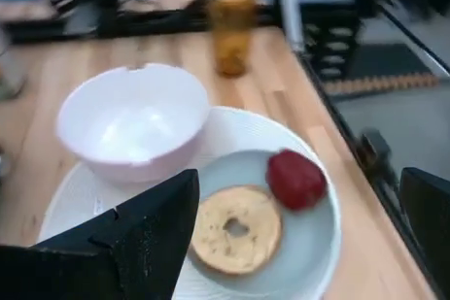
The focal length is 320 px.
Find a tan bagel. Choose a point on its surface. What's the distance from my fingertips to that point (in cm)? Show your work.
Where the fingertips would meet: pixel (301, 183), depth: about 11.0 cm
Tan bagel: pixel (240, 207), depth: about 38.6 cm
Ahead = object depth - fingertip depth = 38.6 - 11.0 = 27.6 cm
Right of the fingertips: about -4.9 cm
Down from the fingertips: about 7.7 cm
Distance = sqrt(ahead^2 + right^2 + down^2) = sqrt(27.6^2 + (-4.9)^2 + 7.7^2) = 29.1 cm
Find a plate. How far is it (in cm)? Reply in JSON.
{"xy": [237, 131], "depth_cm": 50.8}
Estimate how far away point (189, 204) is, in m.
0.095
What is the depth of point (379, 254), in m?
0.391
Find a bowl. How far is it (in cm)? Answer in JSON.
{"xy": [134, 114], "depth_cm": 46.1}
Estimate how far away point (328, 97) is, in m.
0.591
